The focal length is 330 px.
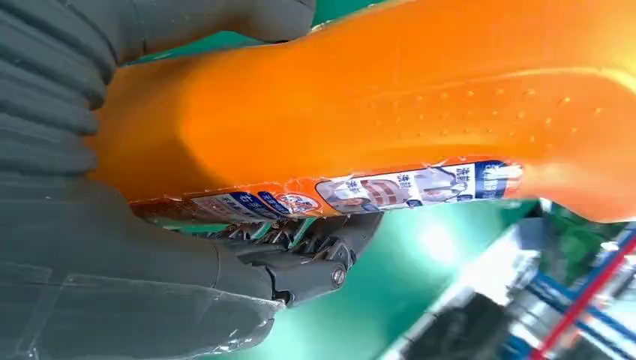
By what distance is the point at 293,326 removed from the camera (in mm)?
465

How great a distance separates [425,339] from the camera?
0.75 meters

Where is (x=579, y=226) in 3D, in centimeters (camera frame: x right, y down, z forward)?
(192.3, 32.8, 235.7)

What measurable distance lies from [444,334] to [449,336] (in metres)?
0.01

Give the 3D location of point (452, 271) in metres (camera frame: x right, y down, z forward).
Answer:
(0.296, 0.197, 0.709)

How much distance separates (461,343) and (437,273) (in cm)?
22.3

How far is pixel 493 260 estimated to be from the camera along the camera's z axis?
2.739 feet

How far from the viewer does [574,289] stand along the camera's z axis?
215.4 cm

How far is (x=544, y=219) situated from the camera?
0.75 meters

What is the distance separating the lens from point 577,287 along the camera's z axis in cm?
215.8

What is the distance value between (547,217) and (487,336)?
329mm

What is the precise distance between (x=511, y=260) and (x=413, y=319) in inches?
16.20

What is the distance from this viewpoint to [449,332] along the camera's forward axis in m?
0.73

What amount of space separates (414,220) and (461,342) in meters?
0.44

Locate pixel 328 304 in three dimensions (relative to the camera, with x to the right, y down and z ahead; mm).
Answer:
(17, 184, 487)

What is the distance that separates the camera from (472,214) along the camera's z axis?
61.0 cm

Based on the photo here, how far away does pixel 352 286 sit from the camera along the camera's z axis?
49.5cm
